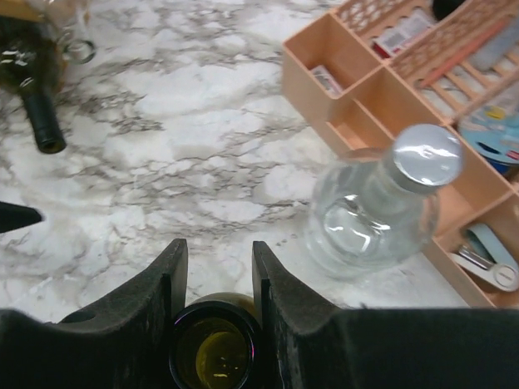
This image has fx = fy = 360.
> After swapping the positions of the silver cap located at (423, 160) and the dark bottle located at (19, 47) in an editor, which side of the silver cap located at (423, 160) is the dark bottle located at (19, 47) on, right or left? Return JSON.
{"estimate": "right"}
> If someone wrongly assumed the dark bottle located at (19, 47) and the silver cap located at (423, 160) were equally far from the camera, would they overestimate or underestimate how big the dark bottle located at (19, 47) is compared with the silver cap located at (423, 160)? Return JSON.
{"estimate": "underestimate"}
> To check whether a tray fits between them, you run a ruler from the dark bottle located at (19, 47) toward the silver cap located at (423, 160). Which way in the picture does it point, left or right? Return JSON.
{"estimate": "right"}
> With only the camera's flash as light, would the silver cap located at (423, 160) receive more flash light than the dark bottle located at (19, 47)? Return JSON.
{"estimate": "yes"}
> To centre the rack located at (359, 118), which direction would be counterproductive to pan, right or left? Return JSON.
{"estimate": "left"}
